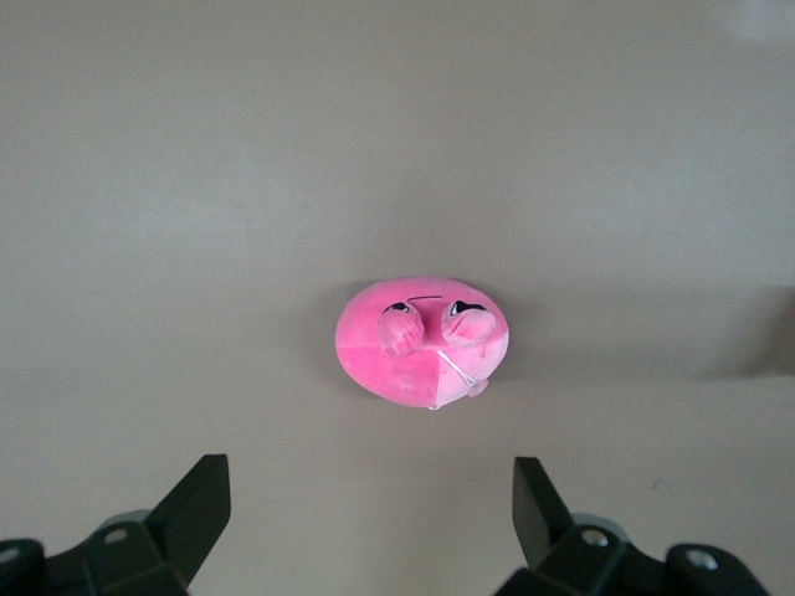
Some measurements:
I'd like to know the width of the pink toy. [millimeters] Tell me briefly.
Maybe 179 mm.
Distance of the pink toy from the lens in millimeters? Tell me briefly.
It's 446 mm away.
